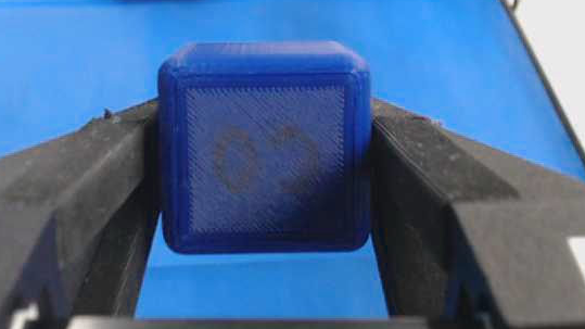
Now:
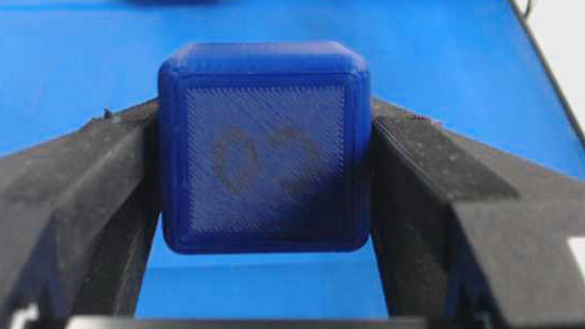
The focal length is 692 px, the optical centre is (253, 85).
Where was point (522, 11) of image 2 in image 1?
[510, 3]
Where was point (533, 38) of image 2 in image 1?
[521, 30]
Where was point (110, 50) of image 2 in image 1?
[94, 47]
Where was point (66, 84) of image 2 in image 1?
[50, 82]
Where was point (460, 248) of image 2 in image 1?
on the gripper
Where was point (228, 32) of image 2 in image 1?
[214, 27]
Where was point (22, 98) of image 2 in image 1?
[5, 97]
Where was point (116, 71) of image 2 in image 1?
[100, 68]
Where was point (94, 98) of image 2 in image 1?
[78, 96]
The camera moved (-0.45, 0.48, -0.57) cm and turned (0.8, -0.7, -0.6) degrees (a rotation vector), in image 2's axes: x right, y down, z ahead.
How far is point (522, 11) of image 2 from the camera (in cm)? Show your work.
Same point in image 1: (510, 3)
Lens distortion: small
Corrected for the turn = (510, 3) rotated by (-0.8, 0.7, 0.6) degrees = (520, 15)
Shift in y = 15 − 11 = 4 px, too small to triangulate
Depth by eye ≈ 63.7 cm
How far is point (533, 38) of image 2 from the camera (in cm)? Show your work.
Same point in image 1: (521, 30)
Lens distortion: small
Corrected for the turn = (521, 30) rotated by (-0.8, 0.7, 0.6) degrees = (531, 42)
Shift in y = 42 − 38 = 4 px, too small to triangulate
Depth by eye ≈ 61.0 cm
